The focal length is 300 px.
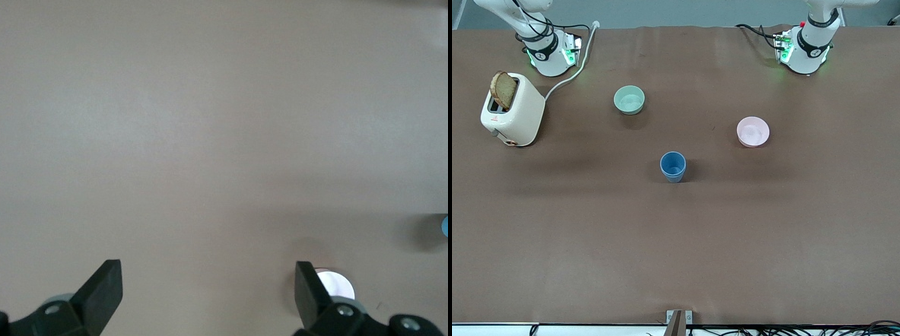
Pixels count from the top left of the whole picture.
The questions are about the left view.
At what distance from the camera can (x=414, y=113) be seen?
627mm

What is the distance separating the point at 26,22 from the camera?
0.613 meters

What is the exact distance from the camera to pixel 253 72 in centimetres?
62.1

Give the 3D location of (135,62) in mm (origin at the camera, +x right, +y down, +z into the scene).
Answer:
(-187, -223, 619)

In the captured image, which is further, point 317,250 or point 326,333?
point 317,250

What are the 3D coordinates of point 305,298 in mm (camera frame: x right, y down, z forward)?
(36, 58, 129)

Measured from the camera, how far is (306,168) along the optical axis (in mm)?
634

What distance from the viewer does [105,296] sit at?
0.132 meters

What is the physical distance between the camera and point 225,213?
639 mm

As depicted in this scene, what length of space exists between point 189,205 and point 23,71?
1.477ft

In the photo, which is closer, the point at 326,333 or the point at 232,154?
the point at 326,333

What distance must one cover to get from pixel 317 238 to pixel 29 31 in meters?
0.754

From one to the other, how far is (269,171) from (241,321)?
340 mm

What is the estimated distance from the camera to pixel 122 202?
0.637 m

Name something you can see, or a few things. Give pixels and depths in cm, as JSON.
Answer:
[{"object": "pink bowl", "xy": [335, 285], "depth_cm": 63.9}]

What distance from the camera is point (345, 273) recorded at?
25.51 inches

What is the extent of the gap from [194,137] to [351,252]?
0.426m
